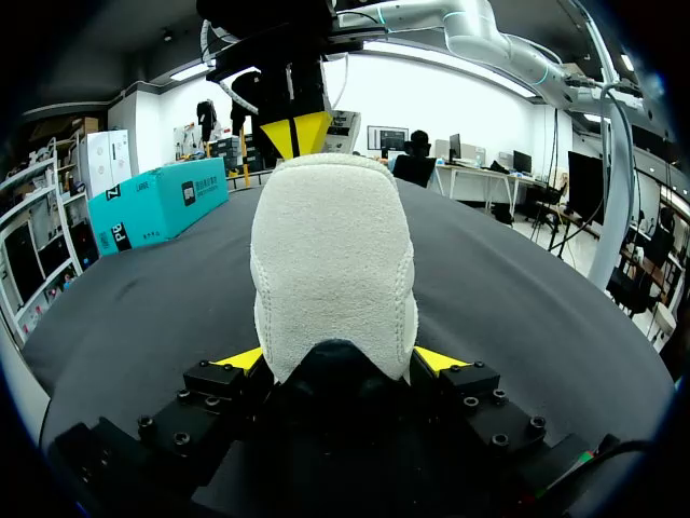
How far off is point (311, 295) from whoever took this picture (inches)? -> approximately 3.0 in
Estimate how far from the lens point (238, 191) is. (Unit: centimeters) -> approximately 85.5 cm
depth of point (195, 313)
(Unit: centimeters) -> approximately 17.9 cm
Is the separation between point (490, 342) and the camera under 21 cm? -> yes
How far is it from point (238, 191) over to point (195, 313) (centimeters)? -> approximately 82.0 cm
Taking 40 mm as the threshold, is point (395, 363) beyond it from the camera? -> yes
